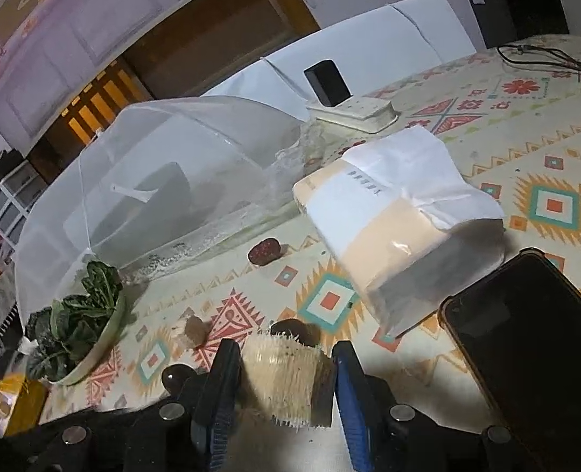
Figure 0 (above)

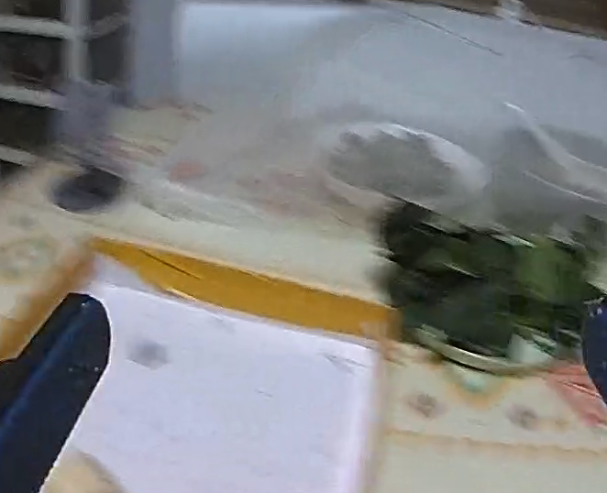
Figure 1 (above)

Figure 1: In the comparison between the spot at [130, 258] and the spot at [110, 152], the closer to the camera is the spot at [130, 258].
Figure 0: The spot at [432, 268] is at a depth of 16 cm.
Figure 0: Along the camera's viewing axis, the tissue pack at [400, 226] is 16 cm out.
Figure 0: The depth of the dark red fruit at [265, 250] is 30 cm.
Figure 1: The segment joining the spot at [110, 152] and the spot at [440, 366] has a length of 43 cm.
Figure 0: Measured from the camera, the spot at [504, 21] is 84 cm away.
